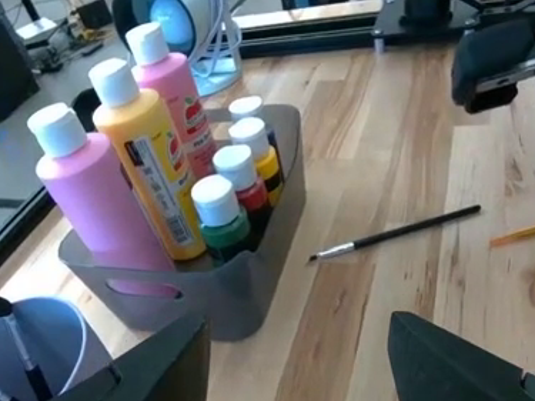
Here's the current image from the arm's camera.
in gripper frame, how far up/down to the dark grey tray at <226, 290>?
down 6.2 cm

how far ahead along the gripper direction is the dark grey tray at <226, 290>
~16.8 cm

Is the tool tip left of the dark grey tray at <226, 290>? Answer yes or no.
no

